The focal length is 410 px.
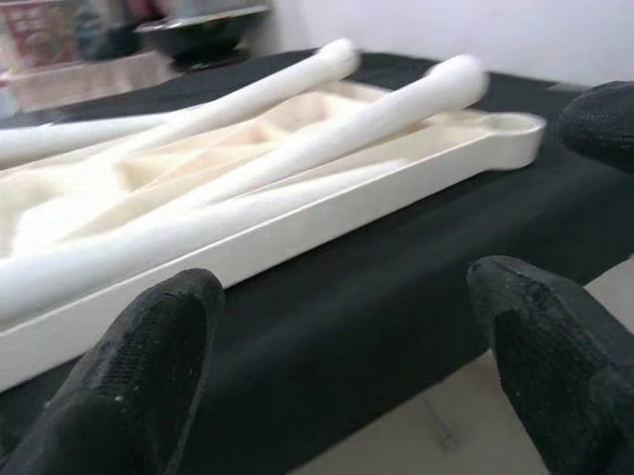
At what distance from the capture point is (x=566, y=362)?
64mm

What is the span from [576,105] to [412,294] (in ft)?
0.429

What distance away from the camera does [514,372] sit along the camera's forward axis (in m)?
0.079

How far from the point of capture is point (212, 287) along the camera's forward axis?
9.5 centimetres

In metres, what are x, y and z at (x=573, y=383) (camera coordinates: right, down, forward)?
(0.040, 0.023, 0.063)

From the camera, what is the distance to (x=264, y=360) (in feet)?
0.613

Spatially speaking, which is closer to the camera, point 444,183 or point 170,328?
point 170,328

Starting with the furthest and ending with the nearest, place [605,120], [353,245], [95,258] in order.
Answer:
[353,245], [95,258], [605,120]

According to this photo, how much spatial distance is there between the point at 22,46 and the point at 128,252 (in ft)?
4.377

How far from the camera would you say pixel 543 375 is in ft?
0.230

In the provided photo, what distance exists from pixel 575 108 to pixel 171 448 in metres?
0.127

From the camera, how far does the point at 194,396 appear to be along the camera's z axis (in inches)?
3.20

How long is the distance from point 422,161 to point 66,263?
205 mm

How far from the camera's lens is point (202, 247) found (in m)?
0.205

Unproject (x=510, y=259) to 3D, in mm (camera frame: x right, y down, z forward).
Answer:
(43, 5, 92)

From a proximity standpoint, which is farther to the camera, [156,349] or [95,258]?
[95,258]

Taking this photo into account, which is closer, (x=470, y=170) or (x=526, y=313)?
(x=526, y=313)

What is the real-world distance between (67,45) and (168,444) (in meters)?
1.447

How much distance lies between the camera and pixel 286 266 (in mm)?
234

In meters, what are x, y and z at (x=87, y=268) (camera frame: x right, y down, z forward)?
(-0.101, 0.014, 0.174)

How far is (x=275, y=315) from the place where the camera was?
0.675 feet

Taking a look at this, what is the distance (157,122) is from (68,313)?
30.4 centimetres

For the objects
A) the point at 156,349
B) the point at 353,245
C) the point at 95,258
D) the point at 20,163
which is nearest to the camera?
the point at 156,349
